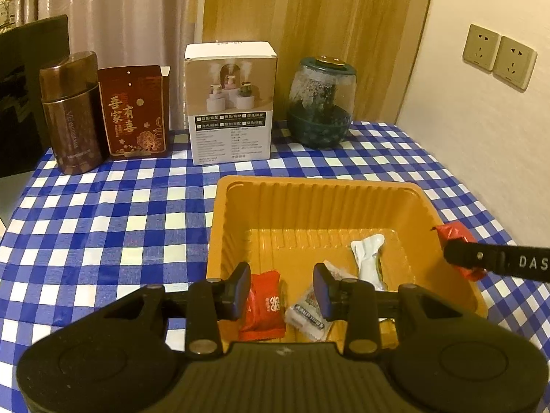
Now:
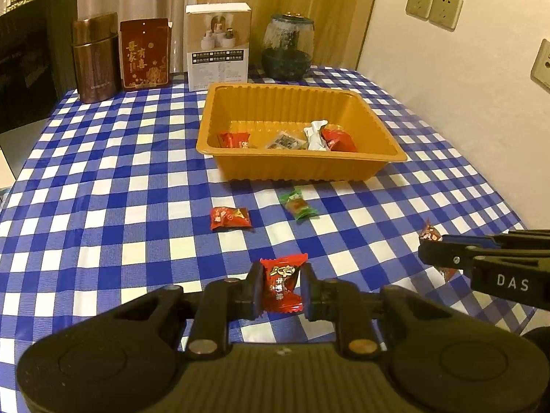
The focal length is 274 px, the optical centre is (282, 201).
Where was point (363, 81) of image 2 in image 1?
[407, 143]
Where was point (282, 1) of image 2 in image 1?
[312, 41]
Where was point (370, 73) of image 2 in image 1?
[412, 130]
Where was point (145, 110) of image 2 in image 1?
[134, 198]
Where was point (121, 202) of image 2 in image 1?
hidden
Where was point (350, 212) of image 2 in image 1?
hidden
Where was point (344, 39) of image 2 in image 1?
[385, 88]
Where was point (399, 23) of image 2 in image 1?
[454, 73]
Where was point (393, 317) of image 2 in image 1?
on the gripper
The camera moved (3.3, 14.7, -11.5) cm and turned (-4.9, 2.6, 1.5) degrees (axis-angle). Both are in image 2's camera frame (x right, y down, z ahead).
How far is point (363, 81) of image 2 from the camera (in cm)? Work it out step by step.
Same point in image 1: (407, 143)
Lens distortion: too large to triangulate
Depth ≈ 71.5 cm
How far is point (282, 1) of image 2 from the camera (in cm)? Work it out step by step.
Same point in image 1: (312, 41)
Lens distortion: too large to triangulate
Depth ≈ 56.0 cm
